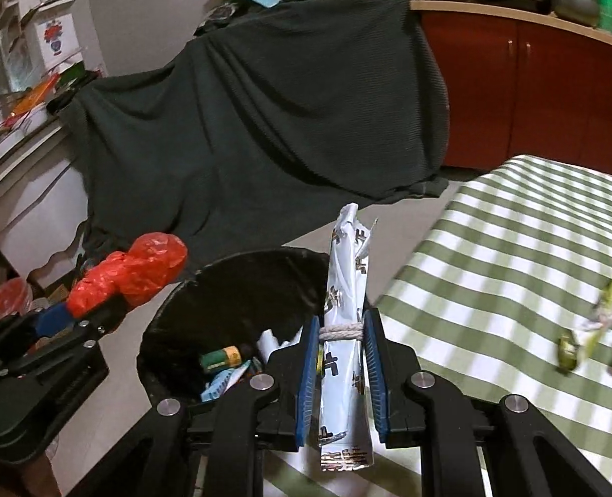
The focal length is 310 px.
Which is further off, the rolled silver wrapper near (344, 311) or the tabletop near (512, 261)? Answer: The farther one is the tabletop.
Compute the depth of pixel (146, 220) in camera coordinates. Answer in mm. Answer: Somewhere near 1255 millimeters.
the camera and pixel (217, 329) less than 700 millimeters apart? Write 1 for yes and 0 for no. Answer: 1
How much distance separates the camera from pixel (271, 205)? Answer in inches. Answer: Depth: 52.7 inches.
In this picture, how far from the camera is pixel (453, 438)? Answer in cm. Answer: Roughly 5.3 centimeters.
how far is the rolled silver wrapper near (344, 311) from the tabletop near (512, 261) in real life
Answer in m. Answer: Best guess: 0.141 meters.
